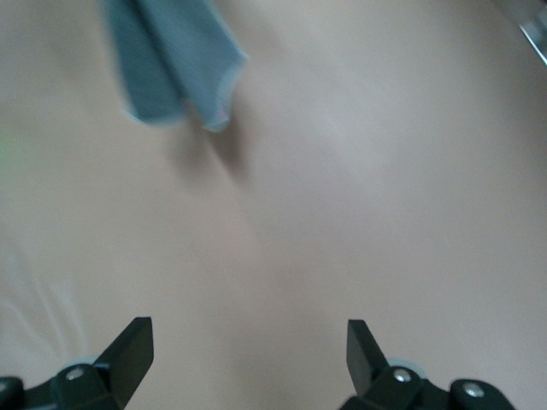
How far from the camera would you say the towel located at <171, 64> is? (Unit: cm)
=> I'd say 42.3 cm.
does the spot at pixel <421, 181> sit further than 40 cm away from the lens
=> Yes
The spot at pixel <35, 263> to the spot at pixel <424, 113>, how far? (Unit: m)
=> Around 0.714 m.
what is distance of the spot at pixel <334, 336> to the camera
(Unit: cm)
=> 50.5 cm.
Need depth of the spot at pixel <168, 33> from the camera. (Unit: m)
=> The camera is 0.394 m from the spot at pixel <168, 33>.
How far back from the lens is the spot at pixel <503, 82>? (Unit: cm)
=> It's about 47.8 cm away.
